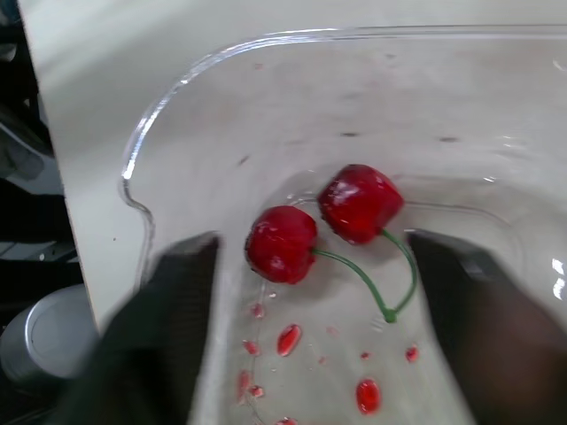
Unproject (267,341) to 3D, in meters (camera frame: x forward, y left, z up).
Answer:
(0.142, 0.006, -0.053)

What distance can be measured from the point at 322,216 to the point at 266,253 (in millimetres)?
28

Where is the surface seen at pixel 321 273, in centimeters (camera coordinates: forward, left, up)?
(14.1, -1.5, -2.5)

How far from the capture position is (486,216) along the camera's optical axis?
0.130 m

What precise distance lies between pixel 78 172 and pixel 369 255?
0.162 metres

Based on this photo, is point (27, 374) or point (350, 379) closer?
point (350, 379)

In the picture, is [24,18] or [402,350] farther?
[24,18]

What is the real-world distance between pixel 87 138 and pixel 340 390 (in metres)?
0.184

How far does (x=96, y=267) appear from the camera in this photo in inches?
6.89

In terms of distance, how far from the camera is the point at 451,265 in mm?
79

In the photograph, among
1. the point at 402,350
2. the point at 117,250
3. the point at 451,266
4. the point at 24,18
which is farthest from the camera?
the point at 24,18

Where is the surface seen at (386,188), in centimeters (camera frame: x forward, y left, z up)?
(13.0, -3.9, 0.9)

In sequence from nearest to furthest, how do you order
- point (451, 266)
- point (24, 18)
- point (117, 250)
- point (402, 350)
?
1. point (451, 266)
2. point (402, 350)
3. point (117, 250)
4. point (24, 18)

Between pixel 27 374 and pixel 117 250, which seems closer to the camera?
pixel 117 250

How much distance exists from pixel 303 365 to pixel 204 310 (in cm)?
6.4

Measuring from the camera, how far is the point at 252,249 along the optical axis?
0.136 meters

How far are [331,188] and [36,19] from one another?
0.787 ft

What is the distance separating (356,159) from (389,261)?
1.81 inches

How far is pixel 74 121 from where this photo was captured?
0.202 metres

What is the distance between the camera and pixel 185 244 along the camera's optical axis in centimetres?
9.2

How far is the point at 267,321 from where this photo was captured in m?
0.143

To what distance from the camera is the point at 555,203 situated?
12.3 centimetres

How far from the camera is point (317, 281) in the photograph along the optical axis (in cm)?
14.1
